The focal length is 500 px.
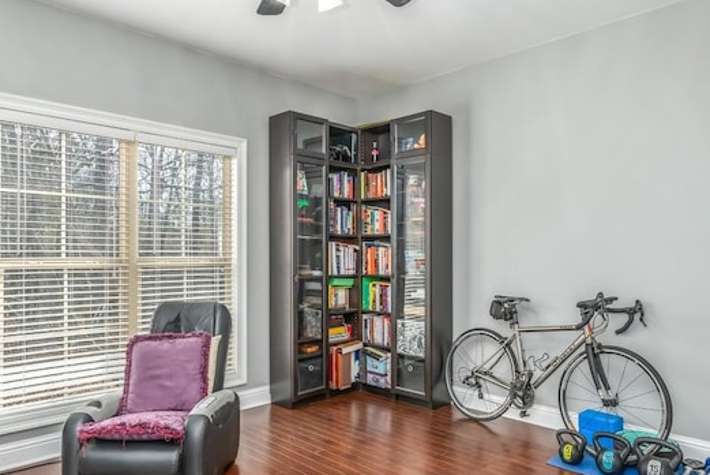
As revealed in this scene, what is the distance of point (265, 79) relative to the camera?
4.63 meters

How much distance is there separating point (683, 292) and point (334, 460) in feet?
8.37

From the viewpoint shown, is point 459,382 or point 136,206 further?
point 459,382

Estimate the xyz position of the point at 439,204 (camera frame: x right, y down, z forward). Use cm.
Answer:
(75, -29, 442)

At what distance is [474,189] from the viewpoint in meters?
4.45

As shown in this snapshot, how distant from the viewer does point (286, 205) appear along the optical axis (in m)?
4.42

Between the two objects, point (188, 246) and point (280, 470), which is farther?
point (188, 246)

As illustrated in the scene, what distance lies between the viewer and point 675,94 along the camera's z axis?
339 centimetres

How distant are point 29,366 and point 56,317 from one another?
34 cm

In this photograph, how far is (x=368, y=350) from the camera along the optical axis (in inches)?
190

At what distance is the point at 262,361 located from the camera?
4.50 meters

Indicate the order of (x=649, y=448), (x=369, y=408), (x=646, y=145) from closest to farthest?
(x=649, y=448) < (x=646, y=145) < (x=369, y=408)

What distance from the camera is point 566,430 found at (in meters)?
3.37

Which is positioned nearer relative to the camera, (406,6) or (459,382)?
(406,6)

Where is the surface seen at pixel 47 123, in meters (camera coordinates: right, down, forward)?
(-2.04, -0.75, 3.31)

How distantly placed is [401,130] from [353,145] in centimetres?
59

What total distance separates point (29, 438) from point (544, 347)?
147 inches

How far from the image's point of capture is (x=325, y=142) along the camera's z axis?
184 inches

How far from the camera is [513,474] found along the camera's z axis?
3.00m

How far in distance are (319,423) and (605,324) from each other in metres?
2.29

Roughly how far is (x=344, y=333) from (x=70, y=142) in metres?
2.81

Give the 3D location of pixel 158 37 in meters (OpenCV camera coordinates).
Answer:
(-1.52, -1.54, 3.89)

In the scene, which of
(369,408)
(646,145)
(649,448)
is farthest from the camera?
(369,408)
